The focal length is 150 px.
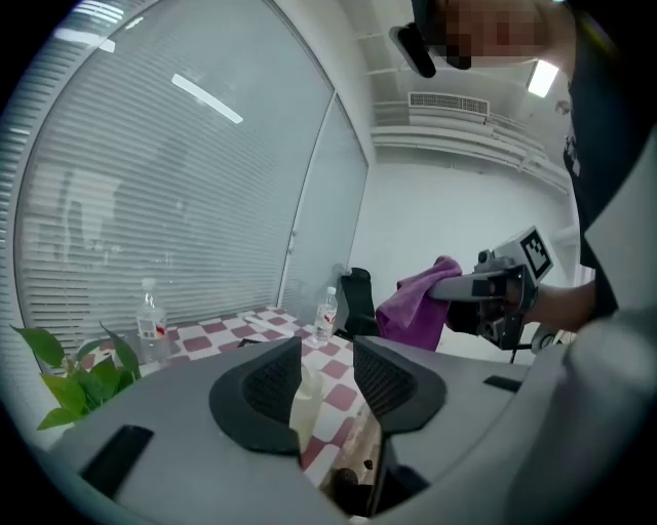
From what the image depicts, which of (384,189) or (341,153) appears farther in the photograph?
(384,189)

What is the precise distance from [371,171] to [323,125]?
4.137ft

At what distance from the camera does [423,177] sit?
69.52 inches

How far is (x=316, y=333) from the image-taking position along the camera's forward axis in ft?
1.802

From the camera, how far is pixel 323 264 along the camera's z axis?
1326 millimetres

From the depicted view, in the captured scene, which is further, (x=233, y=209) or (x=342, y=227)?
(x=342, y=227)

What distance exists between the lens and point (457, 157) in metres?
1.635

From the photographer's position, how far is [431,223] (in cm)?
168.8

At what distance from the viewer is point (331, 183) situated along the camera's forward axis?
1149mm

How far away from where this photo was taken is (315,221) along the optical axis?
3.537 ft

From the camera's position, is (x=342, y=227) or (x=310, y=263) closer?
(x=310, y=263)

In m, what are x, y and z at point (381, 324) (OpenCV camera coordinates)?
(0.058, 0.071, 0.162)

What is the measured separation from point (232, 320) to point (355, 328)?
3.815 feet

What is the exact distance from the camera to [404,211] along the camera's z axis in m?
1.787

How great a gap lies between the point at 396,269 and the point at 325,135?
156.3cm

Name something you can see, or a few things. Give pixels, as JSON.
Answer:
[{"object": "drink container", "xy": [305, 397]}]

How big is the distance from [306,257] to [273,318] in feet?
1.617

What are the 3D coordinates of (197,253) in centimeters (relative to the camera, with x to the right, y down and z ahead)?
(-47.6, -2.7, 45.8)
